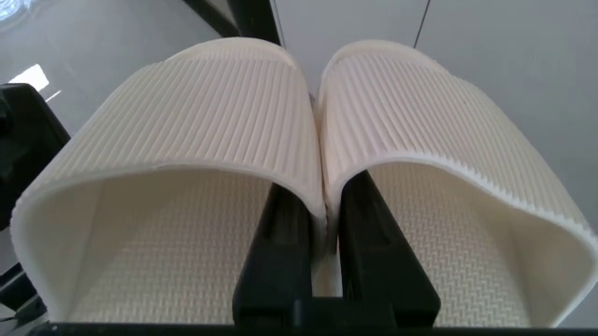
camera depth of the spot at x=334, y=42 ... 26.3 inches
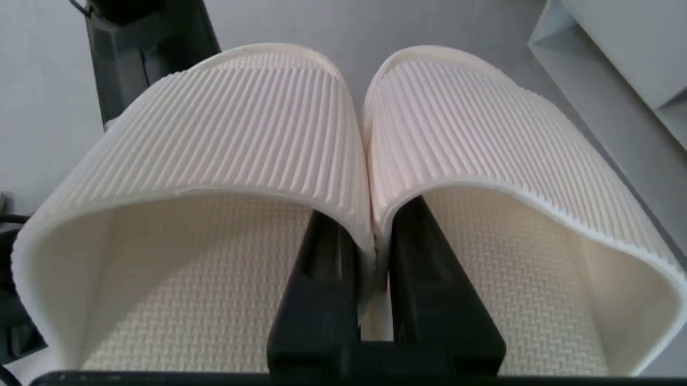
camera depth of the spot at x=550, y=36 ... 23.0 inches
